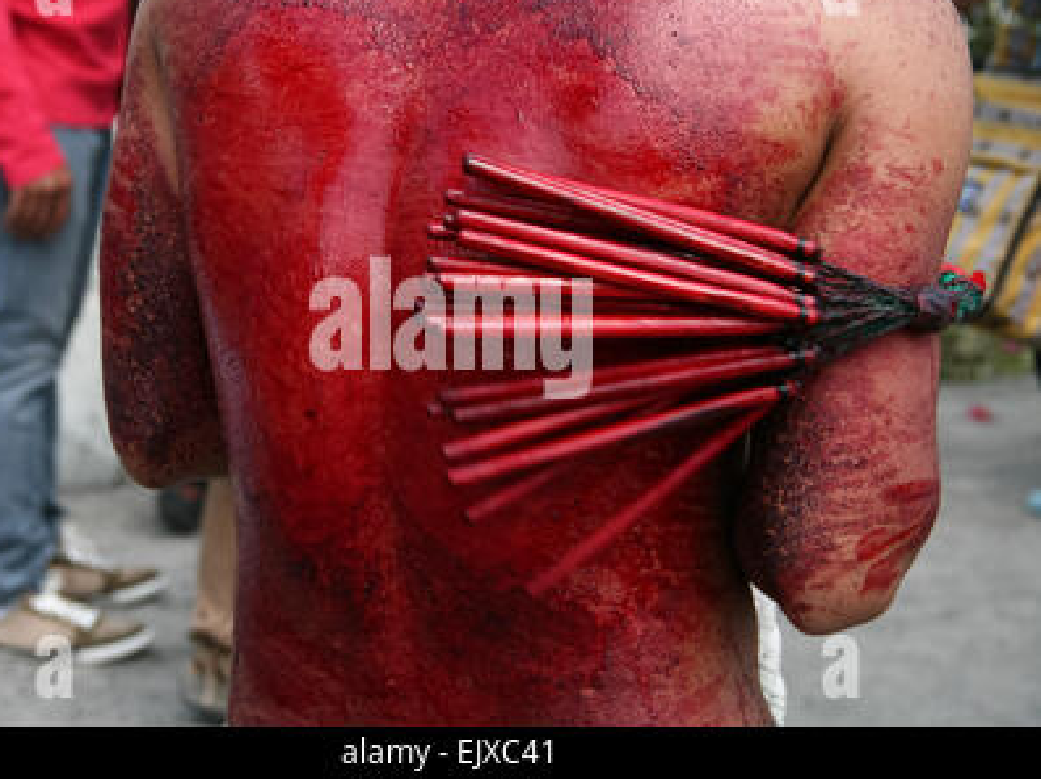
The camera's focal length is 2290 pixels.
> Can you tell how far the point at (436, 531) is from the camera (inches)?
The point at (436, 531) sits 78.7 inches from the camera.
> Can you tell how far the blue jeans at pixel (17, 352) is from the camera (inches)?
The blue jeans at pixel (17, 352) sits 140.4 inches from the camera.
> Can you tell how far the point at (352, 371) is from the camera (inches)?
The point at (352, 371) sits 79.0 inches from the camera.
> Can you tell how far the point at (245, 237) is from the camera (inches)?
The point at (245, 237) sits 79.9 inches from the camera.
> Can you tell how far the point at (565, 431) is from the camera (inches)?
The point at (565, 431) sits 75.9 inches from the camera.
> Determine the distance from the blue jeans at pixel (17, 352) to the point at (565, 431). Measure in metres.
A straight line from the blue jeans at pixel (17, 352) to the point at (565, 431) would be 1.813 metres long.
